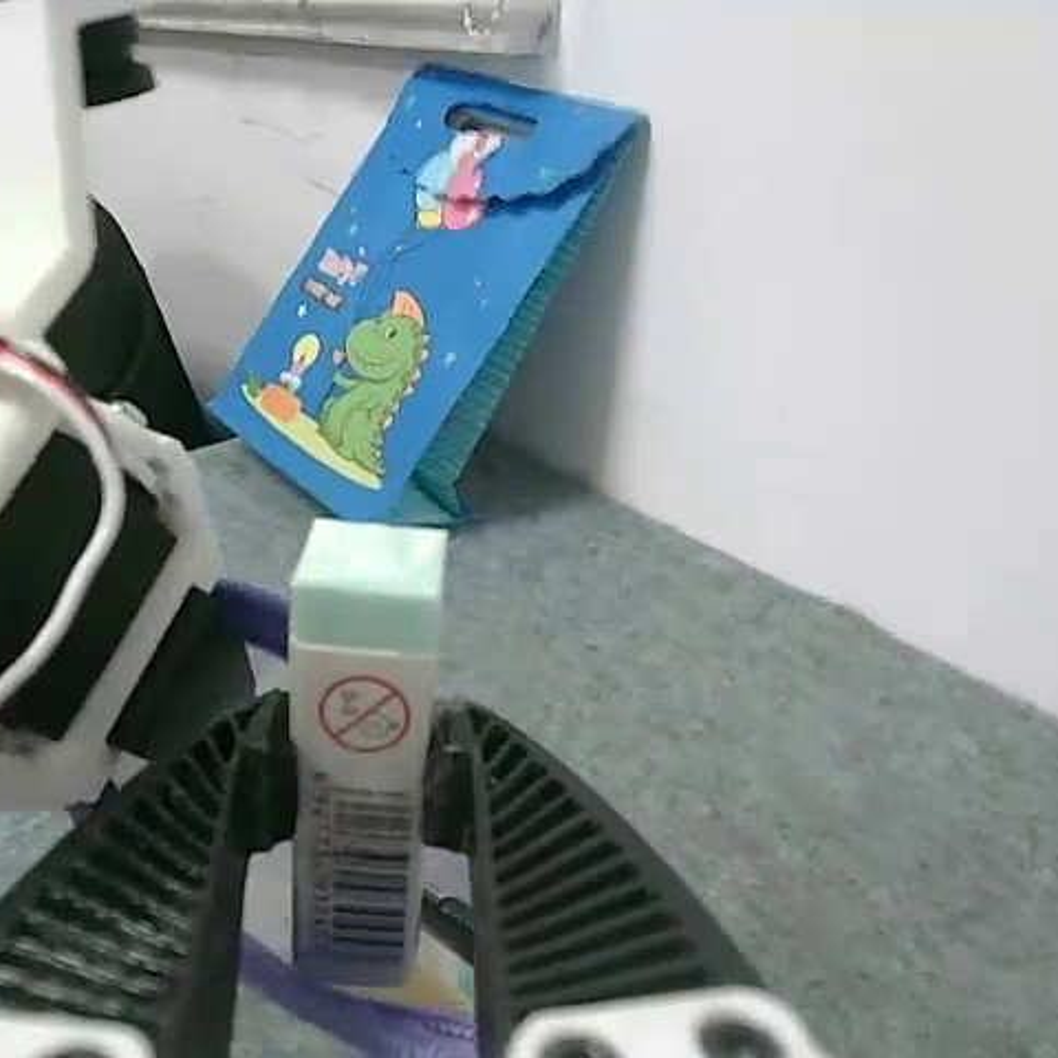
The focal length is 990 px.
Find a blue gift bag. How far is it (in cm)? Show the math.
Pixel: (366, 386)
Endpoints: (317, 498), (519, 86)
Span in pixels = √((519 − 317)² + (498 − 86)²) = 459 px
Physical span ≈ 25.8 cm
Distance = focal length × physical span ÷ span in pixels = 990 × 25.8 ÷ 459 = 55.6 cm
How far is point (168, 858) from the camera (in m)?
0.094
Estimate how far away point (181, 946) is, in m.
0.084
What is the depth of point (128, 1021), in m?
0.075
